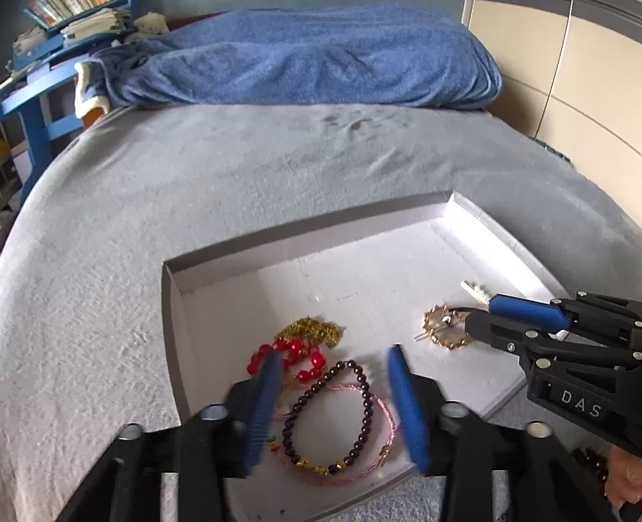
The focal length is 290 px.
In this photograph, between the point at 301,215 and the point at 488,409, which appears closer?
the point at 488,409

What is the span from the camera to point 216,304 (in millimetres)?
212

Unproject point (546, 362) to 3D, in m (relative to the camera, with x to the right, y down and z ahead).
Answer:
(0.095, 0.041, 0.092)

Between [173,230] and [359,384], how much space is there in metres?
0.238

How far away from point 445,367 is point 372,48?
96.8 cm

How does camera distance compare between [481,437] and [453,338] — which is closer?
[481,437]

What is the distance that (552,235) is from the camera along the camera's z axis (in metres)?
0.323

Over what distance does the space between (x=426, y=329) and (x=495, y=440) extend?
0.143m

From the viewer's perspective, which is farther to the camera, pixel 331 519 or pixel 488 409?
pixel 488 409

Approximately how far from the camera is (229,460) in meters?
0.060

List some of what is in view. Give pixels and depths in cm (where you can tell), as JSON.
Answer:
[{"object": "red bead bracelet", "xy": [299, 349]}, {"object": "rumpled blue blanket", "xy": [312, 58], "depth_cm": 71.0}, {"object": "shallow white tray", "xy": [172, 302], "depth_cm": 18.5}, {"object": "gold wreath brooch", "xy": [441, 327], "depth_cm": 20.0}, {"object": "pink thread bracelet", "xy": [386, 412]}, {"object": "dark bead bracelet", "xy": [365, 398]}]

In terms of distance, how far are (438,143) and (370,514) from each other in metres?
0.599

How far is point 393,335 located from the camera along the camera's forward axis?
0.200 m

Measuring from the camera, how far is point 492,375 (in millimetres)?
175

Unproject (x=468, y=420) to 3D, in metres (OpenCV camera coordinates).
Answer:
(0.040, 0.043, 0.064)

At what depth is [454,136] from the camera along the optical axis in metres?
0.585

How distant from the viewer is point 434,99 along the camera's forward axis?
76.9cm

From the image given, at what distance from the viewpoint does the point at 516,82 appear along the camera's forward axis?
113.0 cm
